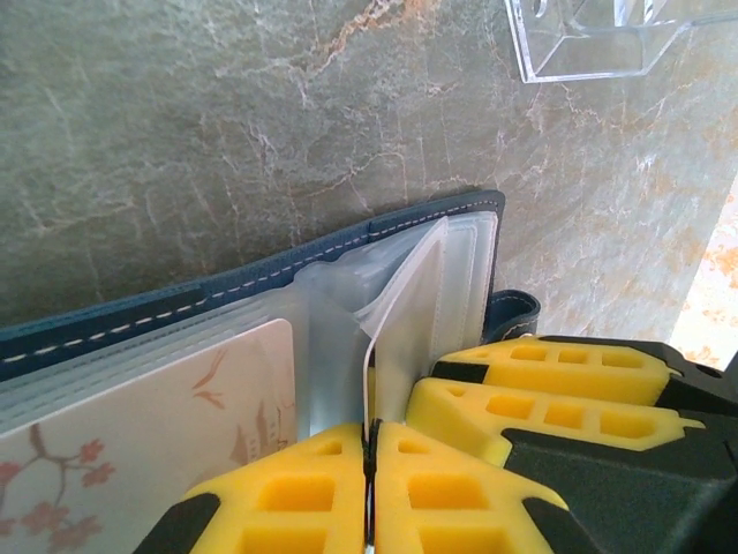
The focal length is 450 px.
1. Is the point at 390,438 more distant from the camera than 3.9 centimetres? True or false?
True.
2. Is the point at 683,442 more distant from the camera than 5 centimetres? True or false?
True.
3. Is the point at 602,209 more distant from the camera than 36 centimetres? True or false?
False.
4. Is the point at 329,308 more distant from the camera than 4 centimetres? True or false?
True.
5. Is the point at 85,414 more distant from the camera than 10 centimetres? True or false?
False.
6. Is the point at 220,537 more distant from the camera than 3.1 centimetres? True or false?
True.
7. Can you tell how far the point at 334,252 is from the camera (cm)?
10.0 centimetres.
